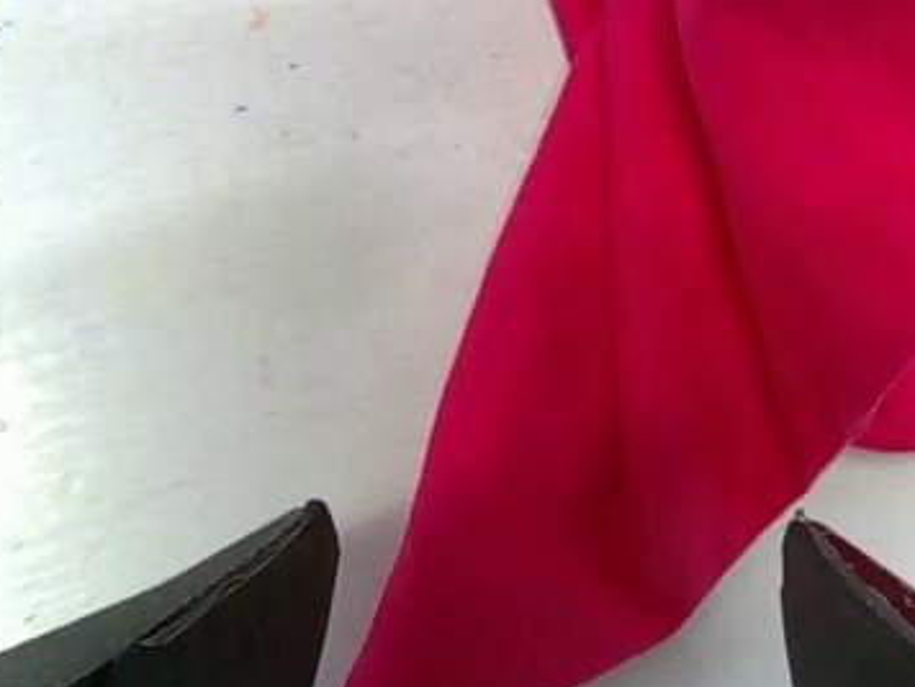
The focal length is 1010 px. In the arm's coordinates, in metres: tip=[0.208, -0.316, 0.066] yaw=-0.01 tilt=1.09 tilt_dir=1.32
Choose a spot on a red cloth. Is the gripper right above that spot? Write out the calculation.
Red cloth: at (841, 199)
Spot straight below the gripper: (465, 546)
Gap right in the picture ~ 0.049 m
Gap up in the picture ~ 0.059 m
Picture right, in the arm's axes = (cos(yaw), sin(yaw)) = (cos(-0.01), sin(-0.01)) = (1.000, -0.010)
Picture up, in the arm's axes = (-sin(yaw), cos(yaw)) = (0.010, 1.000)
Move = gap right * picture right + gap up * picture up = 0.049 * (1.000, -0.010) + 0.059 * (0.010, 1.000) = (0.050, 0.059) m
New position = tip + move = (0.208, -0.316) + (0.050, 0.059) = (0.258, -0.257) m
Distance to move = sqrt(0.050**2 + 0.059**2) = 0.077 m
Lined up (within 0.02 m)? 0.077 >= 0.02, so no
